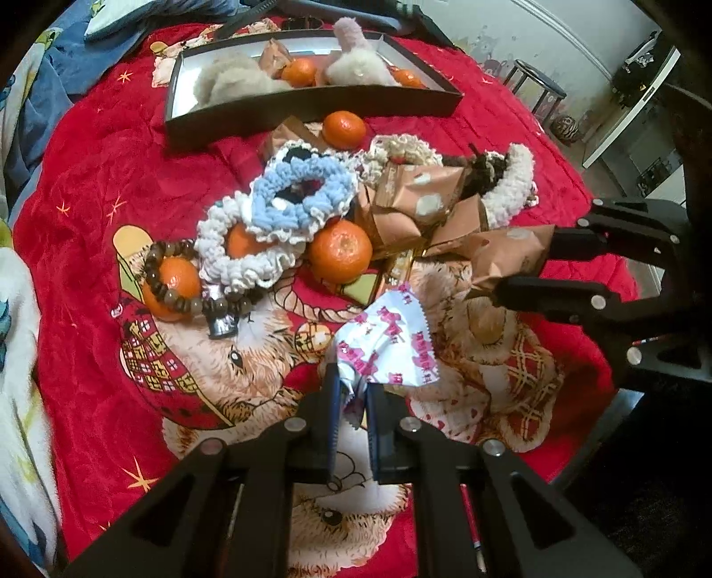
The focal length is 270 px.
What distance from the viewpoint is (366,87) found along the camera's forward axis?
0.197 meters

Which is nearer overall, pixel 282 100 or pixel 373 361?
pixel 373 361

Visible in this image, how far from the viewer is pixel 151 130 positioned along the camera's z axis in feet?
0.574

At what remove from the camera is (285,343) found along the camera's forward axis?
151 mm

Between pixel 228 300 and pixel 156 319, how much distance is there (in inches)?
2.02

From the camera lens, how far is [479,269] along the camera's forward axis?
0.381 feet

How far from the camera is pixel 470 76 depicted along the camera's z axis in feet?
1.120

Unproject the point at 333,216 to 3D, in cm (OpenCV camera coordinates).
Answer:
(-1.0, -4.5, 14.6)

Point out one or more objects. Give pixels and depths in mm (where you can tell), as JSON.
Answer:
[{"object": "dark box", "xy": [312, 110], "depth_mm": 203}, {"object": "blue knitted scrunchie", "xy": [302, 199]}, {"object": "loose mandarin", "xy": [339, 257], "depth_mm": 149}, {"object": "cream ruffled scrunchie", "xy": [240, 261], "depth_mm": 133}, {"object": "white wrapper", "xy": [388, 342], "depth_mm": 124}, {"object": "red blanket", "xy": [98, 146]}]

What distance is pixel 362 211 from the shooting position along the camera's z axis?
156 millimetres

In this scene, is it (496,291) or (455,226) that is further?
(455,226)

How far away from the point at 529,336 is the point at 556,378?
38mm

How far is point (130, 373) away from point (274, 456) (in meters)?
0.132

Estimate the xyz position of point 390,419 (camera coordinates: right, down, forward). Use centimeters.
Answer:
(1.3, 4.1, 8.4)

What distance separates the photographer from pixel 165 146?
17.6 centimetres

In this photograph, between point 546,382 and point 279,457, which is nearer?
point 279,457

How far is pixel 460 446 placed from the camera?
0.069 metres

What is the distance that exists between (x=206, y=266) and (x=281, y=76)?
22.6cm
